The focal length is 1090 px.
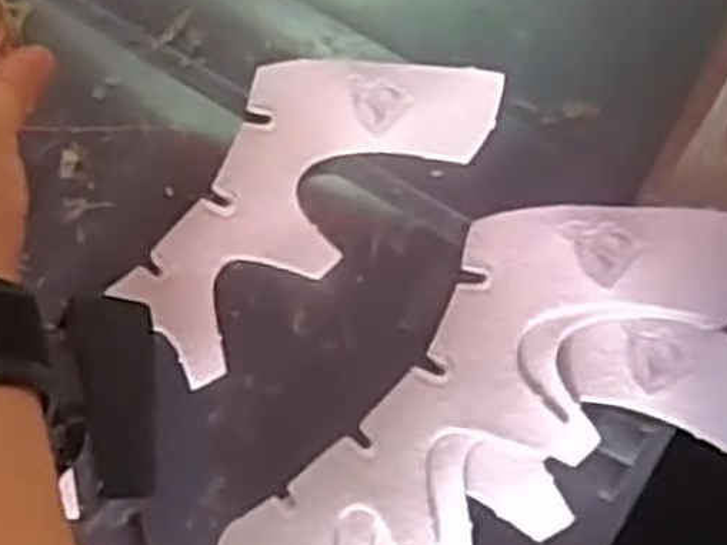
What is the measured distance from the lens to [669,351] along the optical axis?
38.0 cm

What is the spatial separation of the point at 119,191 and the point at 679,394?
214mm

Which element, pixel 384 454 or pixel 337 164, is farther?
pixel 337 164

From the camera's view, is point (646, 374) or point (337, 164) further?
point (337, 164)

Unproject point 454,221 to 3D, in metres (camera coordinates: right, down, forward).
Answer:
(0.033, -0.019, 0.410)

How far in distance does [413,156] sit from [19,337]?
17.0 cm

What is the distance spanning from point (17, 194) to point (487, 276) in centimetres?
16.6

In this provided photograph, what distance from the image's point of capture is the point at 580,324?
0.379 metres

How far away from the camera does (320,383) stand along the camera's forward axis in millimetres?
392

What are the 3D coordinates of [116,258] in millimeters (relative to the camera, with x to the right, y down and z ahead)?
(-93, -5, 405)

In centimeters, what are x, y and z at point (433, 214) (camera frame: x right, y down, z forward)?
(2.6, -2.2, 41.2)

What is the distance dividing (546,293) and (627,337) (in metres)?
0.030

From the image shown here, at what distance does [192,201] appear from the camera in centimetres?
41.0

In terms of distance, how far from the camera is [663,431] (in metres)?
0.374

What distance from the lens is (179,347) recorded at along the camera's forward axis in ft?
1.279

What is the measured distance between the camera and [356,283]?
401 millimetres

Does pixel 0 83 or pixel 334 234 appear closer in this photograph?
pixel 0 83

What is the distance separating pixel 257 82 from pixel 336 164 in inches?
1.82

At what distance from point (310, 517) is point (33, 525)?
112 millimetres

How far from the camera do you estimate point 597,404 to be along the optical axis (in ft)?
1.244

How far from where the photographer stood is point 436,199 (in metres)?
0.413
